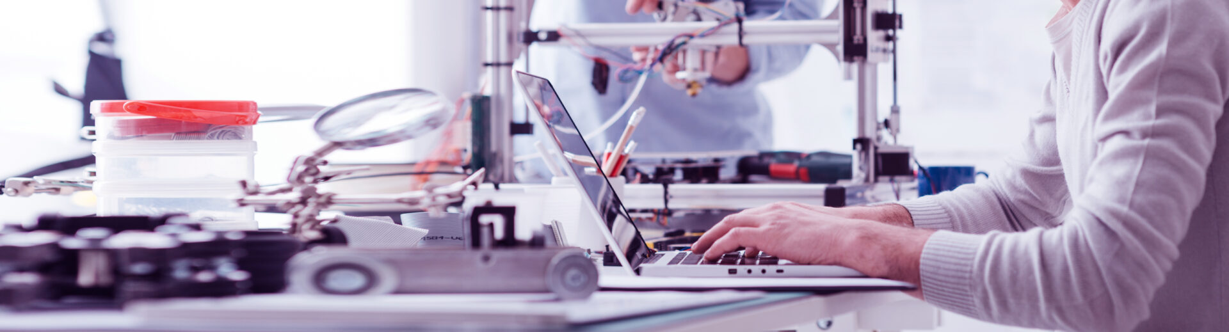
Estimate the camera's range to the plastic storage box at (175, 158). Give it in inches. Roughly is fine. 34
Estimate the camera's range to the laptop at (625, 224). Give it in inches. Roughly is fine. 36
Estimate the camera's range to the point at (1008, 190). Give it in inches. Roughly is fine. 44
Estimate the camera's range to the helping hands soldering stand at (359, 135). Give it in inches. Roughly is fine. 29
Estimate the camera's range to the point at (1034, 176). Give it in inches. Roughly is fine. 43
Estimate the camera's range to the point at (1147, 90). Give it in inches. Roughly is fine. 29
